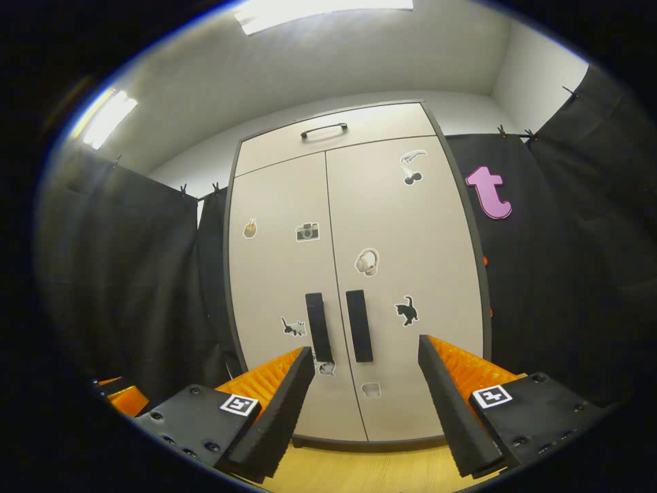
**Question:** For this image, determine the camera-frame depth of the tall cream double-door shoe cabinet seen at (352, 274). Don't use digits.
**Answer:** thirty-nine centimetres

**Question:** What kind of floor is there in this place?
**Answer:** Pale yellowish wood

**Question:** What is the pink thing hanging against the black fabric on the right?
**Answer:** A letter "t"

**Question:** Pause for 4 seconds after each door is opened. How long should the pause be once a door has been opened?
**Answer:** The pause should be 4 seconds.

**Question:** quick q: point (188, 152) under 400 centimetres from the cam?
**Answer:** yep

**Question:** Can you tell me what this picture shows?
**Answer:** A gripper with two orange-and-black fingers faces a tall cream cabinet with two doors, dark handles and several stickers, with black curtains hanging on both sides.

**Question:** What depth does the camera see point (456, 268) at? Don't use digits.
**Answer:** thirty-three centimetres

